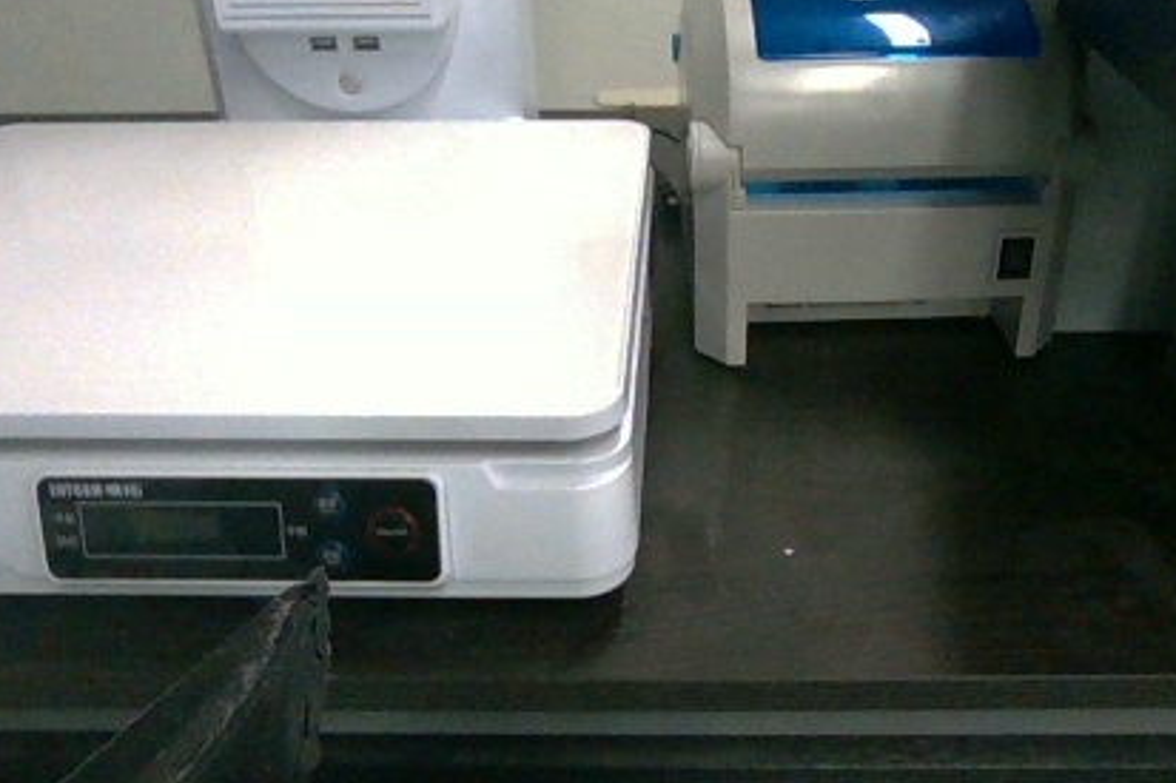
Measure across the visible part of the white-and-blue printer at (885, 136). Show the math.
Physical size ~ 16.9 cm
Edges: (683, 143), (1073, 131)
Apparent size = sqrt((1073 - 683)**2 + (143 - 131)**2) = 390 px
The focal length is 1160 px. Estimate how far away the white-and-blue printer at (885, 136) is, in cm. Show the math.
Distance = focal length * physical size / apparent size = 1160 * 16.9 / 390 = 50.3 cm
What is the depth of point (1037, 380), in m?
0.546
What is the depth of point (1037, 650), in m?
0.393
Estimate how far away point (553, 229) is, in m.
0.487
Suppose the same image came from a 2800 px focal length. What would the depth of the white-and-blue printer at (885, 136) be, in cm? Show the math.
Distance = focal length * physical size / apparent size = 2800 * 16.9 / 390 = 121.3 cm
